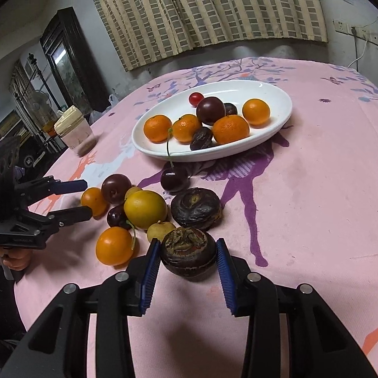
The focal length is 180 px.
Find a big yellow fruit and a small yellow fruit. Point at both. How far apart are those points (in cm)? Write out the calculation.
Big yellow fruit: at (146, 209), depth ≈ 15.4 cm
Small yellow fruit: at (160, 230), depth ≈ 14.4 cm
Offset across the image ≈ 2.2 cm
Depth offset = 15.4 − 14.4 = 1.0 cm
Total distance = √(offset across the image² + depth offset²) = √(2.2² + 1.0²) = 2.4 cm
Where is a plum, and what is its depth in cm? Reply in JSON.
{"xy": [116, 189], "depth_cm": 19.4}
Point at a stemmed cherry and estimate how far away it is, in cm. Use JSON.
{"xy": [175, 180], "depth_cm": 18.5}
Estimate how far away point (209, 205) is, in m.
0.144
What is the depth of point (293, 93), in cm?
27.2
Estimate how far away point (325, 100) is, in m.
0.226
